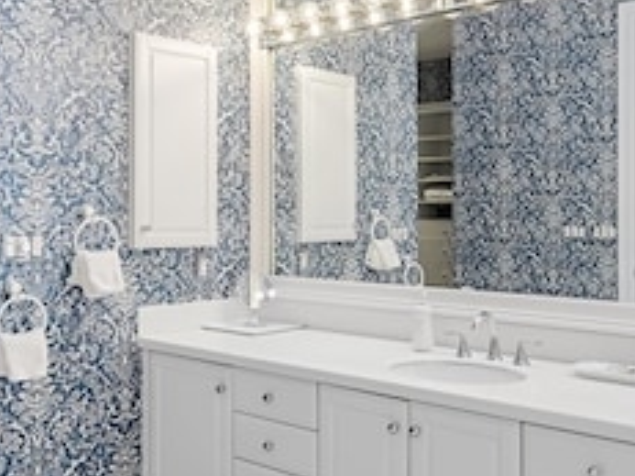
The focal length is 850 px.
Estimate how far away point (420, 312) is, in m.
2.93
